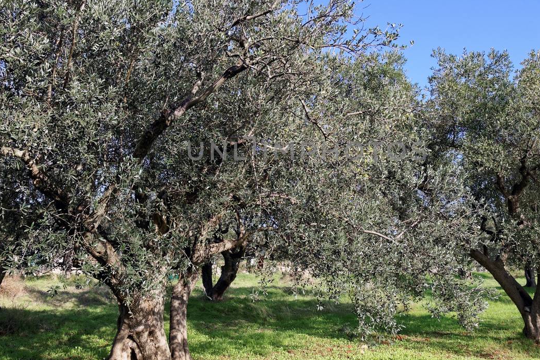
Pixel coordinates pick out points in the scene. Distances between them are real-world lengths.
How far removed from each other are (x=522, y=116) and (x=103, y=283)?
15.7m

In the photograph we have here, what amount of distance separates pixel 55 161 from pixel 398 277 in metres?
9.48

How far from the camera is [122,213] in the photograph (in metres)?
9.74

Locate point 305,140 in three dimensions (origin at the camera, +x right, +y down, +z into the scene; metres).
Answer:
(0.89, -0.99, 10.76)

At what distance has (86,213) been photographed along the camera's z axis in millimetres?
9450

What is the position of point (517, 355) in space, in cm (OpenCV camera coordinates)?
(1081, 762, 1883)

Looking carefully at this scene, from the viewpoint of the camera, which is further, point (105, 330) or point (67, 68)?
point (105, 330)

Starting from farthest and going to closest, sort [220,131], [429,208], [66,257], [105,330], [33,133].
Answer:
[105,330] → [429,208] → [220,131] → [66,257] → [33,133]

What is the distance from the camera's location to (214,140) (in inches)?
426

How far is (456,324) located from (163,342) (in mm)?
19730

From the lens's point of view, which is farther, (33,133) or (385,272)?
(385,272)

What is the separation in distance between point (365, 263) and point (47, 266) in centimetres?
727

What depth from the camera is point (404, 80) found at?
20.2m

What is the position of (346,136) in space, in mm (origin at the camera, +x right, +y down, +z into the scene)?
(1973, -1113, 10988)

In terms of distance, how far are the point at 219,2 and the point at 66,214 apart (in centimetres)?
547

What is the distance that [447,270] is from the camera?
1228 centimetres

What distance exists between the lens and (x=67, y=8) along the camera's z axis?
28.1 feet

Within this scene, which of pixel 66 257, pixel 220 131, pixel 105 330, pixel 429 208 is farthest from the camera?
pixel 105 330

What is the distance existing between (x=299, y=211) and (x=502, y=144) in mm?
10811

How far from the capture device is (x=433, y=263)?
40.8ft

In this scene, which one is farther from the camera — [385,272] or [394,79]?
[394,79]

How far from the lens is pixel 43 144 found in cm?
824

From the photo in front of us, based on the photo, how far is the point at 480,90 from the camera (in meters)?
18.3
